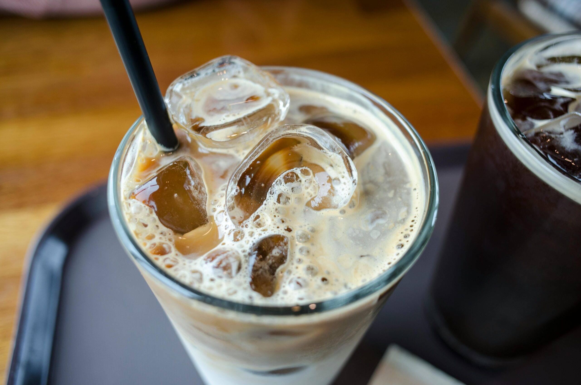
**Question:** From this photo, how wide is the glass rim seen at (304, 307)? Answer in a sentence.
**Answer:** Measured across, the glass rim seen at (304, 307) comes to 3.0 inches.

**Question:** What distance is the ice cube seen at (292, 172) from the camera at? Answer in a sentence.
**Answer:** In camera coordinates, the ice cube seen at (292, 172) has a depth of 6.8 inches.

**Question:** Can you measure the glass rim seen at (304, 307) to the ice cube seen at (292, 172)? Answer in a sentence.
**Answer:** As the crow flies, the glass rim seen at (304, 307) to the ice cube seen at (292, 172) is 2.0 inches.

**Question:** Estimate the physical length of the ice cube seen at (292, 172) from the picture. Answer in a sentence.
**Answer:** The physical length of the ice cube seen at (292, 172) comes to roughly 1.4 inches.

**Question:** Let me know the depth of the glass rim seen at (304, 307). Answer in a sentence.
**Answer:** Judging by eye, the glass rim seen at (304, 307) is 5.3 inches from the camera.

